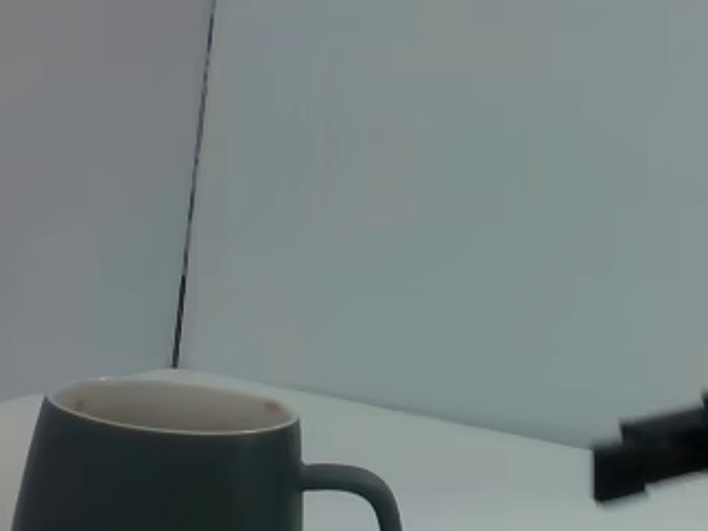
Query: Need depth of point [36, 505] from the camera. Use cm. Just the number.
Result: 39.3
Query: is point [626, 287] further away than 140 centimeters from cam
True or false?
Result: false
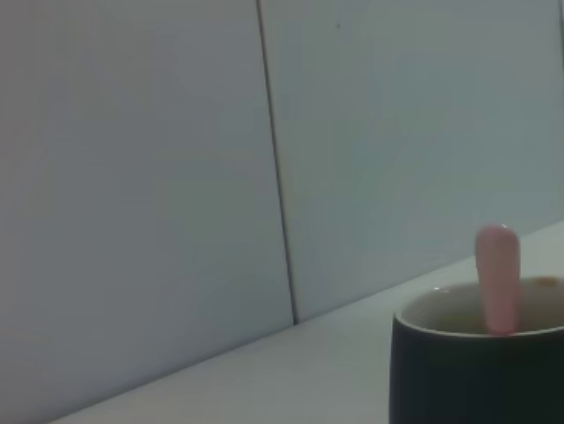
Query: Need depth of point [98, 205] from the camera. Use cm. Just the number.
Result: 55.2
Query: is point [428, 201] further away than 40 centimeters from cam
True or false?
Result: true
